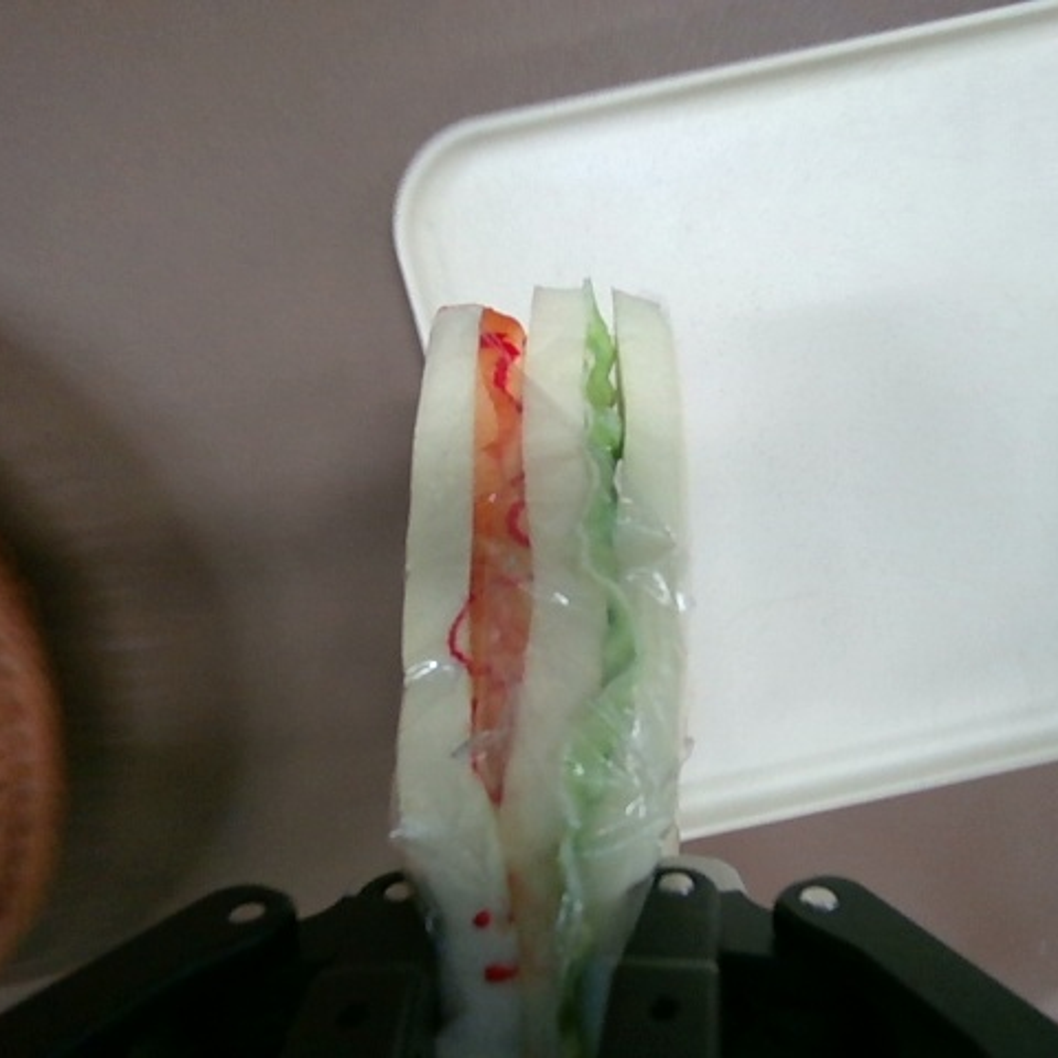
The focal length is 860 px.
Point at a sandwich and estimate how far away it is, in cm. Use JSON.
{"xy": [538, 662], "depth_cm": 13.1}
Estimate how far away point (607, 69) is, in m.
0.27
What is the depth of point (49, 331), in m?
0.28
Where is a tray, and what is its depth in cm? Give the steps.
Position in the image: (940, 331)
Opposite edges: (859, 41), (1015, 767)
Size in the image = √((1015 − 859)² + (767 − 41)²) = 743 px
Physical size ≈ 27.5 cm
Depth = focal length × physical size ÷ size in the image = 860 × 27.5 ÷ 743 = 31.8 cm
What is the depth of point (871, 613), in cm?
32.4
